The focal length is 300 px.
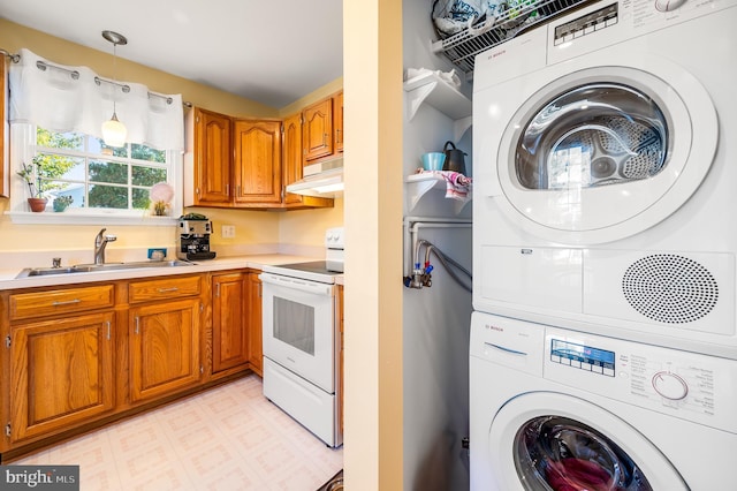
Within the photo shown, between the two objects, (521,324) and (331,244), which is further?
(331,244)

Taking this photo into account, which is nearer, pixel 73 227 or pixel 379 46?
pixel 379 46

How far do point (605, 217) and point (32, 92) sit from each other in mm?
3018

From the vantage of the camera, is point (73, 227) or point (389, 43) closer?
point (389, 43)

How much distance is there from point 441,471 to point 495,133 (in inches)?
52.3

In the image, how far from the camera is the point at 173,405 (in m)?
2.04

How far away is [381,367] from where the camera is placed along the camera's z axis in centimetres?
95

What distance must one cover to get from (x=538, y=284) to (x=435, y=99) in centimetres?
78

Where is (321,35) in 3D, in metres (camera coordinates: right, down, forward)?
(-0.32, -1.45, 2.06)

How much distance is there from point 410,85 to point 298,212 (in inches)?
84.1

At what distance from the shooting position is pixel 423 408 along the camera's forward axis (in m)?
1.15

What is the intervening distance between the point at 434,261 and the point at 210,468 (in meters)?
1.52

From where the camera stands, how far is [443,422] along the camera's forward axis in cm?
126

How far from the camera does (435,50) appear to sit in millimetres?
1215

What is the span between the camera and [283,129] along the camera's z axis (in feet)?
8.84

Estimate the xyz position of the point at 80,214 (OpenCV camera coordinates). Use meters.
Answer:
(-2.02, -0.21, 2.10)

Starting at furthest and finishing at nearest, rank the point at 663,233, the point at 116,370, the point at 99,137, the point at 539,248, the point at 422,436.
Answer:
the point at 99,137, the point at 116,370, the point at 422,436, the point at 539,248, the point at 663,233

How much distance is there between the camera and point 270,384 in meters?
2.05

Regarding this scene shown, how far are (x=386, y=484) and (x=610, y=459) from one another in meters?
0.66

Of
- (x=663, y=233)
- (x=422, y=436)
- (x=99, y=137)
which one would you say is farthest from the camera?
(x=99, y=137)

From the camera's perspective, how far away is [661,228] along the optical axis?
69 centimetres

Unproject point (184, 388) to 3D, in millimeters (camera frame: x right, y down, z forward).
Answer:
(-1277, 997, 2082)

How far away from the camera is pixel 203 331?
2.15 metres
